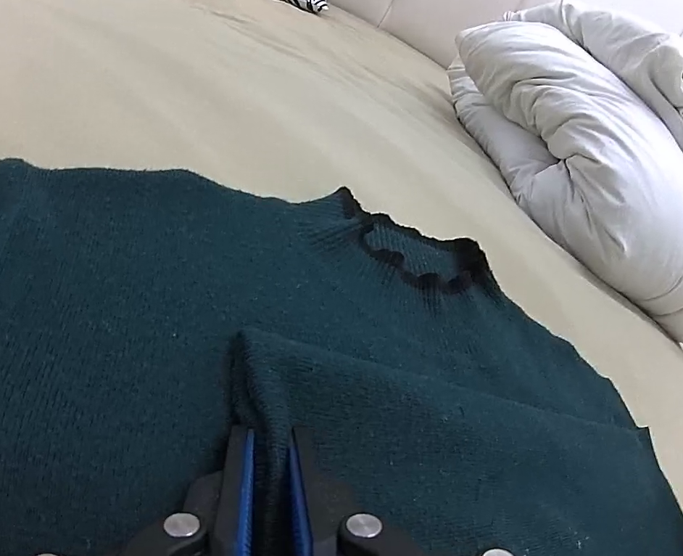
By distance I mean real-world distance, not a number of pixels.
Next, the distance between pixel x=495, y=208 and pixel x=470, y=319.
=> 26.5 cm
Next, the distance between pixel x=87, y=54 and pixel x=515, y=282.
=> 34.3 cm
Next, the distance between pixel x=31, y=176 and pixel x=137, y=152.
=> 5.9 cm
Range to pixel x=208, y=161?
=> 20.1 cm
Depth estimate for pixel x=515, y=282, please.
=> 32.9 cm
